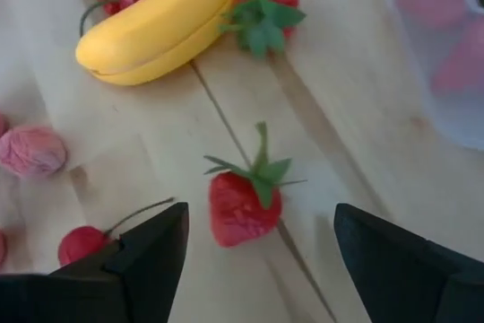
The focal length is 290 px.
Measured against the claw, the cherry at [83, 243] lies left.
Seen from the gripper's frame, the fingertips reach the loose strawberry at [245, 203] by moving 0.007 m left, 0.003 m up and 0.005 m forward.
